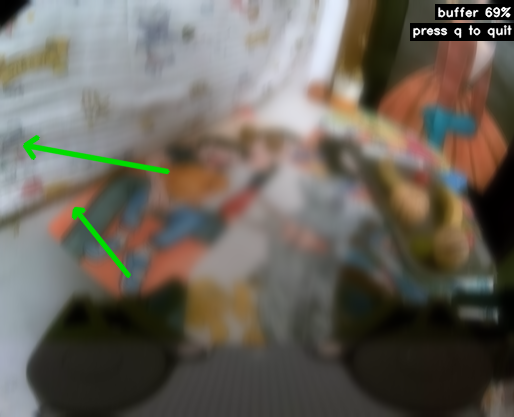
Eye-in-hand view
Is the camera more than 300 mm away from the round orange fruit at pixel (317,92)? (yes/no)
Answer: Yes.
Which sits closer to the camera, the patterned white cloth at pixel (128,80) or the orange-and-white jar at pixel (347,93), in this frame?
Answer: patterned white cloth
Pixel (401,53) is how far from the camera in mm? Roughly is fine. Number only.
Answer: 583
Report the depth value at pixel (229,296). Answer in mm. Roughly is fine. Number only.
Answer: 158
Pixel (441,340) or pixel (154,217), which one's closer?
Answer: pixel (441,340)
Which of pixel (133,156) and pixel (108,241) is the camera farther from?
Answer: pixel (133,156)
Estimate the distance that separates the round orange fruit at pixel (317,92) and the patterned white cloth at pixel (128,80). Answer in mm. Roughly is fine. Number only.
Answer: 566
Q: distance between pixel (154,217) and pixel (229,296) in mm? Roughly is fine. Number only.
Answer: 106
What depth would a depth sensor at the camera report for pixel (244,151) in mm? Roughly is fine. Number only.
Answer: 324
